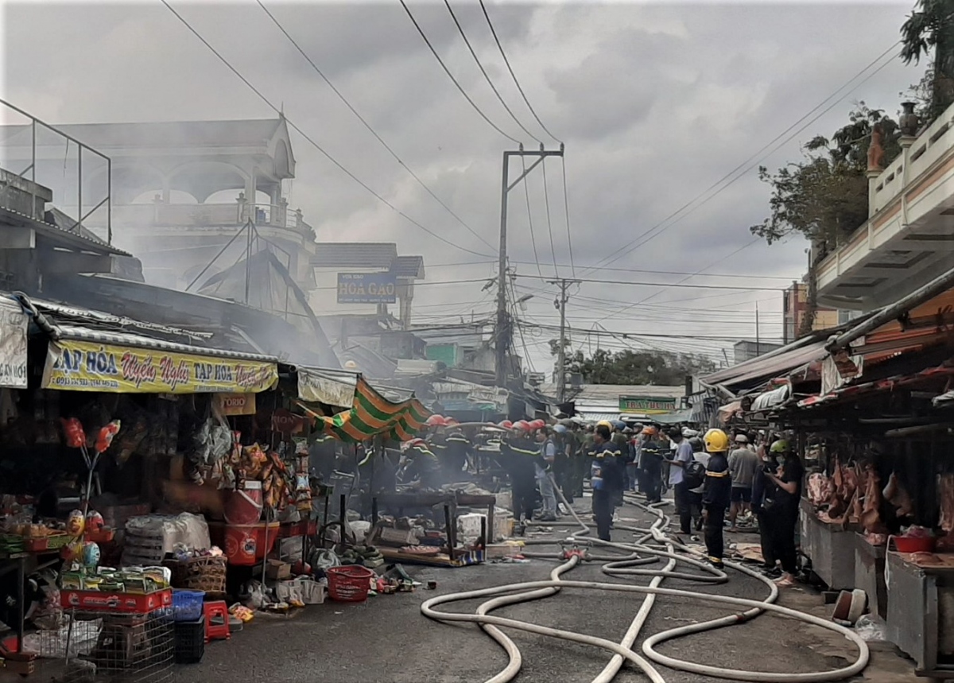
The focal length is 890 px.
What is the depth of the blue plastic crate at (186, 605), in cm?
717.0
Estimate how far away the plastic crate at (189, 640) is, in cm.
706.6
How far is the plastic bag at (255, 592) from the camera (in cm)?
932.8
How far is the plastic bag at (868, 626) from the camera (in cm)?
868.0
